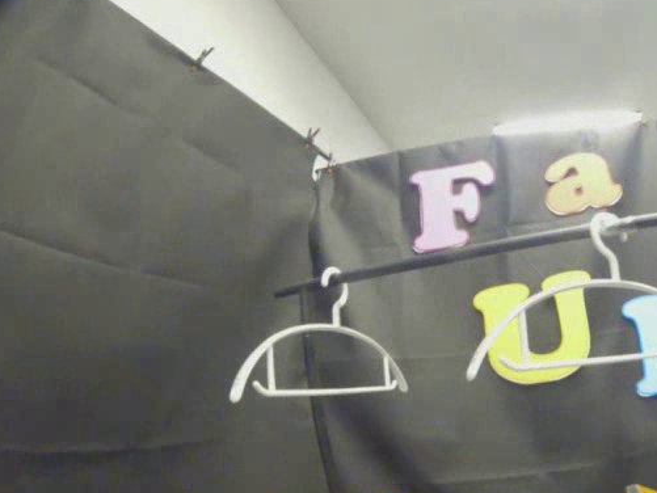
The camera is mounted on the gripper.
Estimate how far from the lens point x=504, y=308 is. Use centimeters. 102.3 cm
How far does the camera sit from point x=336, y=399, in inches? 43.8 in
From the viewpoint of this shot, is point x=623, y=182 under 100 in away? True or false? true
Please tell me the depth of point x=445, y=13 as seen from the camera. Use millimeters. 2240 mm
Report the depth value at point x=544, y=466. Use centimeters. 78.2 cm
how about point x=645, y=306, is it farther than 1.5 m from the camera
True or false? false
